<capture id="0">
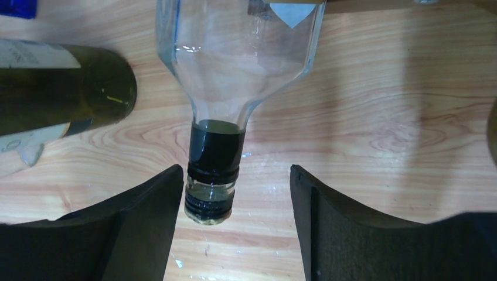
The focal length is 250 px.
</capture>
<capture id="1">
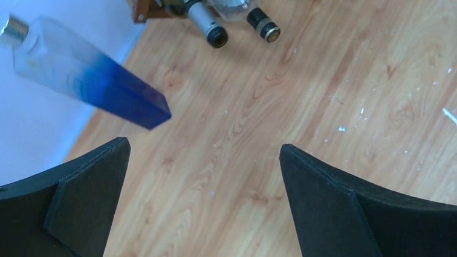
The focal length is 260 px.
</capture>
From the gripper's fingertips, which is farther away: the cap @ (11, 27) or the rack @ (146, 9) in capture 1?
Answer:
rack
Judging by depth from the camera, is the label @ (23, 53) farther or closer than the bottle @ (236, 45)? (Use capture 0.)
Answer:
farther
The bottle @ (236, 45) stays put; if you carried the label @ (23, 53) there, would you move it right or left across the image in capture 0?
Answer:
right
